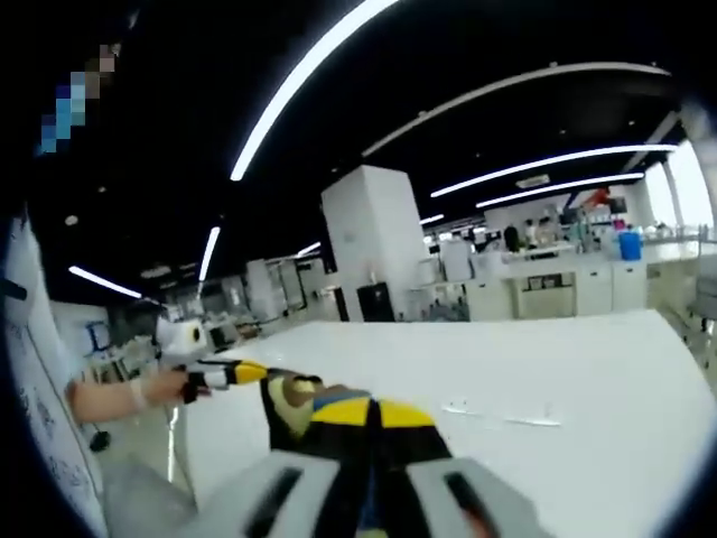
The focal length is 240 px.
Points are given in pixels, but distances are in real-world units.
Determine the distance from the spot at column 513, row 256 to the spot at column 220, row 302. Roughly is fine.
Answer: The spot at column 513, row 256 and the spot at column 220, row 302 are 267 inches apart.
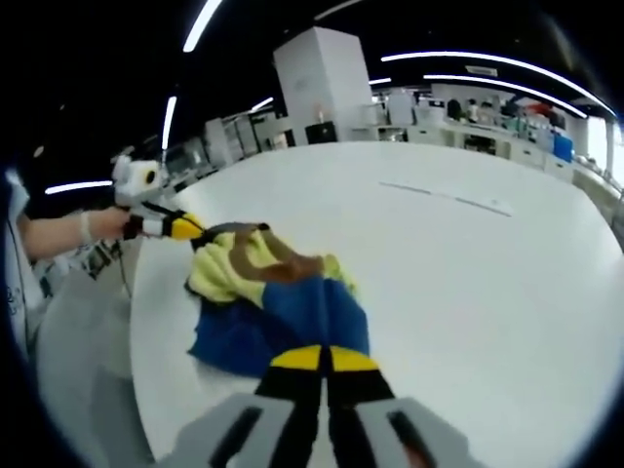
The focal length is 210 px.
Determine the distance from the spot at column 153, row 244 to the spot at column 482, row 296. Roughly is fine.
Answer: The spot at column 153, row 244 and the spot at column 482, row 296 are 31 inches apart.
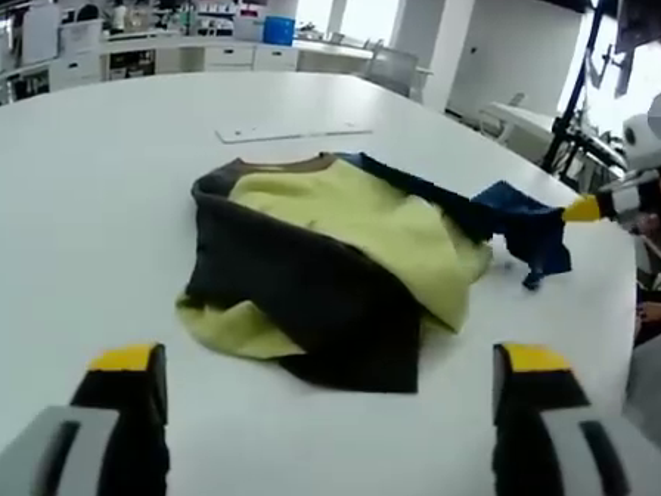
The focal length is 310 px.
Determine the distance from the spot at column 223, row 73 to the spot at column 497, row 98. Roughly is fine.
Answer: The spot at column 223, row 73 and the spot at column 497, row 98 are 194 inches apart.
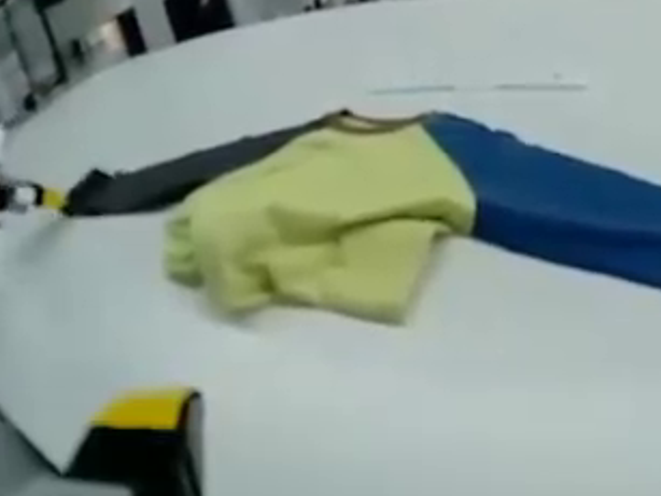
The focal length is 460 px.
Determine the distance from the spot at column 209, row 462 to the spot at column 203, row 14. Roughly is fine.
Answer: The spot at column 209, row 462 and the spot at column 203, row 14 are 104 inches apart.
